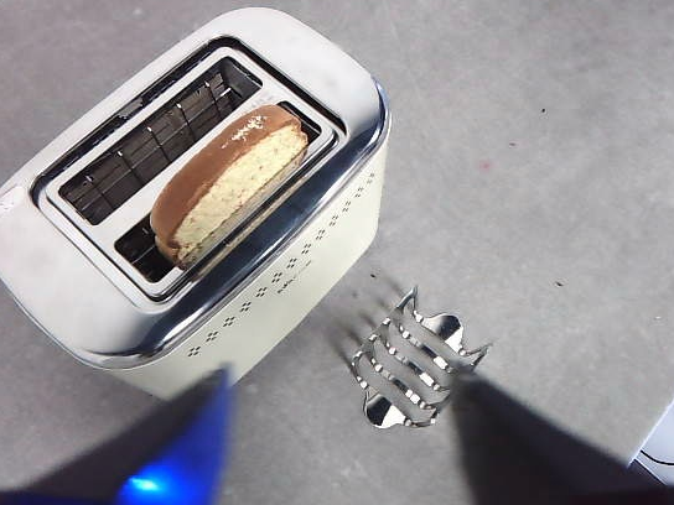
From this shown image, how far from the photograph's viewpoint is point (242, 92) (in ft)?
1.296

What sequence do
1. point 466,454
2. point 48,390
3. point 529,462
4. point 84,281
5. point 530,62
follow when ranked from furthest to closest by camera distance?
point 530,62, point 48,390, point 84,281, point 466,454, point 529,462

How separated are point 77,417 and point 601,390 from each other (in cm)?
43.4

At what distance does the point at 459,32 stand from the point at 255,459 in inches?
18.77

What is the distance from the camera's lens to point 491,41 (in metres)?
0.606

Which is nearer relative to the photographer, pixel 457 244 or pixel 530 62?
pixel 457 244

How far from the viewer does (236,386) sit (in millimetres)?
472

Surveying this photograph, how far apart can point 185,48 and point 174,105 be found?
1.60 inches

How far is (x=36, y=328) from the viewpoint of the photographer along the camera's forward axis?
49.8 centimetres

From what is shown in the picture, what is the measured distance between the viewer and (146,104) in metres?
0.370

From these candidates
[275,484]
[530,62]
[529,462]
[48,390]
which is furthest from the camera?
[530,62]

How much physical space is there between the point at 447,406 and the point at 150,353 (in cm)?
25.8

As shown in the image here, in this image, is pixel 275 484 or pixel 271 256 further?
pixel 275 484

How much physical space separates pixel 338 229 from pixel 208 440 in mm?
288

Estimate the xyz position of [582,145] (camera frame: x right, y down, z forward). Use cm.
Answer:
(23.9, -10.4, 55.2)

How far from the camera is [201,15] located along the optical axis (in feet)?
2.061

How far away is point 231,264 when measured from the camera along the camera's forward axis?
0.322 metres

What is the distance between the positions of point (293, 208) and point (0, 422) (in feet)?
1.089

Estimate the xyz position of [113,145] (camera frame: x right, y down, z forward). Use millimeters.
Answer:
(-141, -67, 359)

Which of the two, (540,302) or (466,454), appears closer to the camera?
(466,454)

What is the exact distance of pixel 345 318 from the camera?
0.493m

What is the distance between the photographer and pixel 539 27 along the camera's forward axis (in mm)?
611

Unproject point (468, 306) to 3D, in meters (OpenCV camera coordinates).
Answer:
(0.116, 0.048, 0.494)
